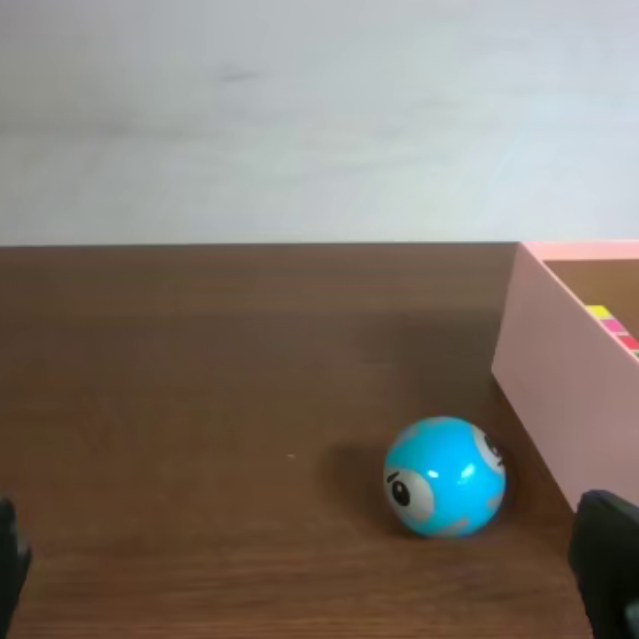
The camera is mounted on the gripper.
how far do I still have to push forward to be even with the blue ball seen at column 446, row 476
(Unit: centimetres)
I'd say 14 cm.
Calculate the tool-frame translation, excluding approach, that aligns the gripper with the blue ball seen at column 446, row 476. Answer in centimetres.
To line the gripper up with the blue ball seen at column 446, row 476 in its own frame, it should move 7 cm to the right and 11 cm down.
